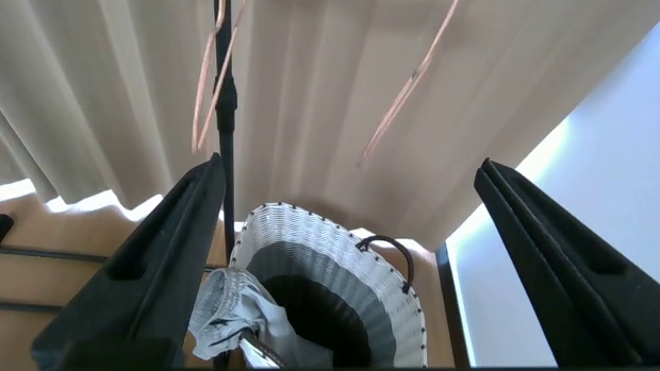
Q1. Of the two, point (40, 30) and point (509, 273), which is closest to the camera?
A1. point (40, 30)

Q2. Say how far point (475, 68) is from point (367, 327). In centimetres, please. A rough figure will do. Leave out the unit.
A2. 67

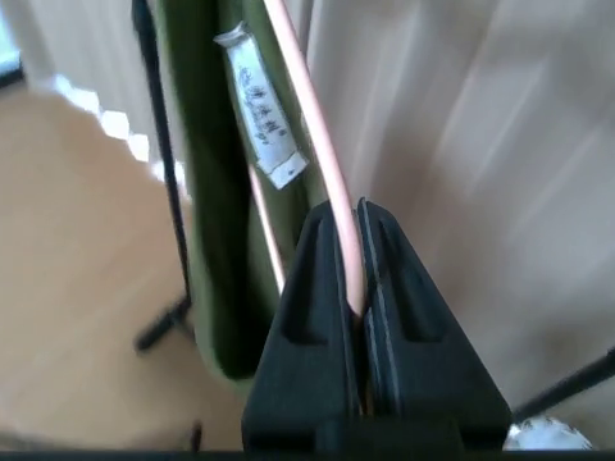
Q3. Of the two, point (7, 352) and point (423, 121), which is closest to the camera?
A3. point (423, 121)

Q4. Say how far point (7, 352) is from point (39, 333). In centimetres, please. A rough figure will do. Leave out the unit.
A4. 8

